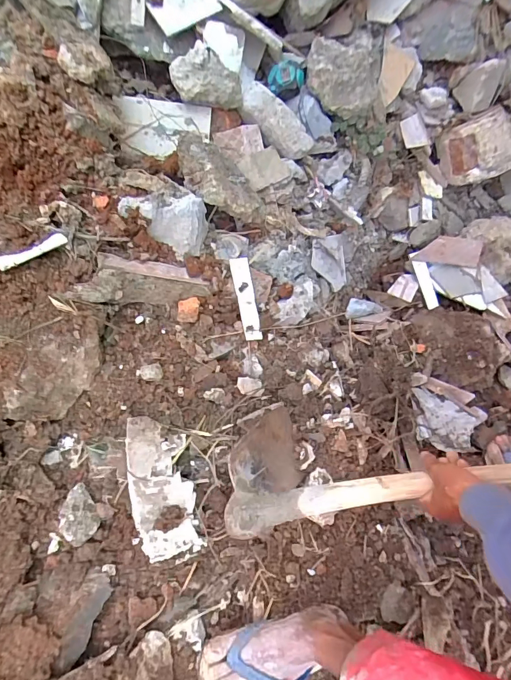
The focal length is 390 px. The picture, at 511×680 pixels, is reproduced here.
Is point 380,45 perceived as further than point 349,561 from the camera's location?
Yes

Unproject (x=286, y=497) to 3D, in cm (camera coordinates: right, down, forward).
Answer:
(4.7, 24.0, 59.9)

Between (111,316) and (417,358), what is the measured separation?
722mm

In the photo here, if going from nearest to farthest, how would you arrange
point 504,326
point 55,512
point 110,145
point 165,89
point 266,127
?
point 55,512 → point 110,145 → point 266,127 → point 165,89 → point 504,326

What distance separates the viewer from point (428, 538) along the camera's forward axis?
0.886 meters

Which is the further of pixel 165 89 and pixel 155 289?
pixel 165 89

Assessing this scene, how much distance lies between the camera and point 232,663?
63.2 cm

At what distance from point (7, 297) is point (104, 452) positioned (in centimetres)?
32.3

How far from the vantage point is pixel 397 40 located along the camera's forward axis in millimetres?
1122

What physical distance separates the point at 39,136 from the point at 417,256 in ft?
3.278

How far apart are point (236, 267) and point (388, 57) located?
0.808 m

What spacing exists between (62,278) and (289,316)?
0.474 meters

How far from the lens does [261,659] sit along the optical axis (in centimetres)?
61.9

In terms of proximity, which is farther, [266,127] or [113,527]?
[266,127]

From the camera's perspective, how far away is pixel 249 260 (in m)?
0.904

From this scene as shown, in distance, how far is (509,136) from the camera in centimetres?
113.1

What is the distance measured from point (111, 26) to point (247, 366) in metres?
0.897

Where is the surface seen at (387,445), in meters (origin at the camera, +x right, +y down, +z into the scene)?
(0.289, 0.230, 0.859)

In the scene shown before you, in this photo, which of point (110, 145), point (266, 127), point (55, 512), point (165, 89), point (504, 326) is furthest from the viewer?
point (504, 326)

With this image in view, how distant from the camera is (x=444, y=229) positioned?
122.2 centimetres

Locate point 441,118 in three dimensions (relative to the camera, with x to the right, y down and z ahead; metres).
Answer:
(0.549, -0.654, 1.163)

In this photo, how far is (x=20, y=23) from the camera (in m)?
0.820

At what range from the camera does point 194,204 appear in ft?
2.655
